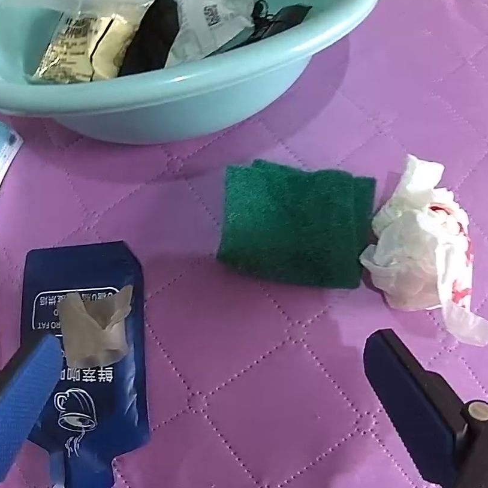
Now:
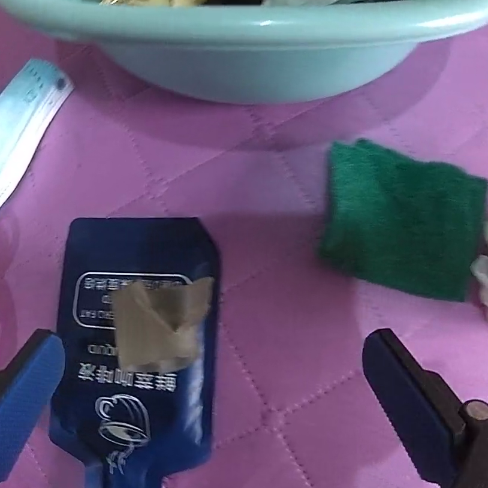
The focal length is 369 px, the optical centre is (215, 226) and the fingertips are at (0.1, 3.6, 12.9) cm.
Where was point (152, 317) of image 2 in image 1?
[86, 319]
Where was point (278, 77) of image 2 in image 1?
[181, 119]
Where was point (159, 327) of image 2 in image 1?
[92, 326]
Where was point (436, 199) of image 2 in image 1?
[322, 202]
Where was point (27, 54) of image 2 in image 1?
out of view
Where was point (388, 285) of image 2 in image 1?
[281, 279]
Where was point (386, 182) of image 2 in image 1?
[276, 194]
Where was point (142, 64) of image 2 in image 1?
[73, 123]
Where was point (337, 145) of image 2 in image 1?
[231, 168]
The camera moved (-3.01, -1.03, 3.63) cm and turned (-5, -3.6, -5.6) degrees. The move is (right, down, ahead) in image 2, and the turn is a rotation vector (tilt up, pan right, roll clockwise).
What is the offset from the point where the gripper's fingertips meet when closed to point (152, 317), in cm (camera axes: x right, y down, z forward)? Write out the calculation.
In image 1: (86, 319)
Lens distortion: too large to triangulate
Depth: about 13.6 cm
Right of the camera: about -2.4 cm
Down from the camera: about 3.5 cm
From the fingertips = (right, down, depth) - fingertips = (-2.4, 3.5, 13.6) - (0.1, 3.6, 12.9) = (-2.5, -0.1, 0.7) cm
Between the fingers? maybe
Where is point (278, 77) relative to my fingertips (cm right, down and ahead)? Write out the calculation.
In image 1: (181, 119)
Lens distortion: too large to triangulate
Depth: about 13.6 cm
Right of the camera: about 2.5 cm
Down from the camera: about -5.9 cm
From the fingertips = (right, down, depth) - fingertips = (2.5, -5.9, 13.6) - (0.1, 3.6, 12.9) = (2.4, -9.5, 0.7) cm
Between the fingers? no
